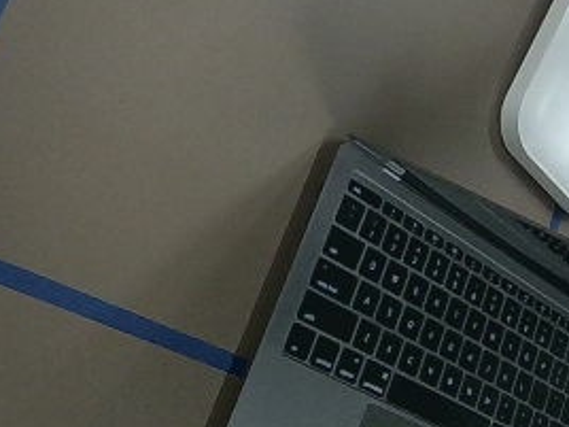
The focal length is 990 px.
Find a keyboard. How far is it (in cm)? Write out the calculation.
Location: (408, 319)
Edge pixels: (419, 416), (489, 266)
Apparent span = sqrt((489 - 419)^2 + (416 - 266)^2) = 166 px
Physical span ≈ 10.1 cm
Depth = focal length * physical span / apparent span = 990 * 10.1 / 166 = 60.2 cm
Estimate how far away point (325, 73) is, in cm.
53.1
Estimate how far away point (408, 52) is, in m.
0.568
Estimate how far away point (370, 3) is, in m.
0.548
